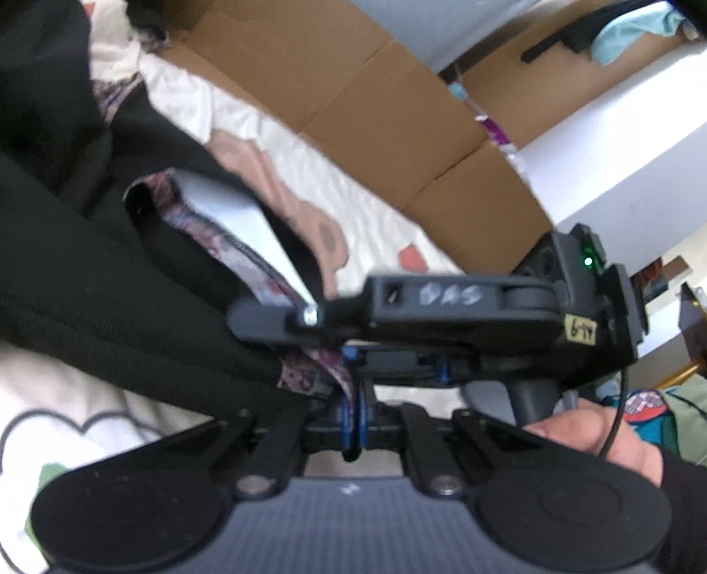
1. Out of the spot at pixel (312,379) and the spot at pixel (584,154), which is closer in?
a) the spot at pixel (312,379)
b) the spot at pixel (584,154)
a
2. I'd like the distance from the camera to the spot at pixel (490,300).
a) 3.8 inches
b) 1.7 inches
a
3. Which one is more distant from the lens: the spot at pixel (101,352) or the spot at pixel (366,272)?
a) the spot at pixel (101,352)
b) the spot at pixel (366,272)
b
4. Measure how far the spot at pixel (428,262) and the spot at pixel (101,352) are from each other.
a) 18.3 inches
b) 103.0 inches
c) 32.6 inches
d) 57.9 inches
a
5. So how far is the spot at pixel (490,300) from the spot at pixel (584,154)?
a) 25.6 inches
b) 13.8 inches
a
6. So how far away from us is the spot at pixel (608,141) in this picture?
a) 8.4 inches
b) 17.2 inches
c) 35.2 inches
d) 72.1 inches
b
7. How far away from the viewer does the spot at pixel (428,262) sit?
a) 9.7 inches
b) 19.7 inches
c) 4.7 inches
b
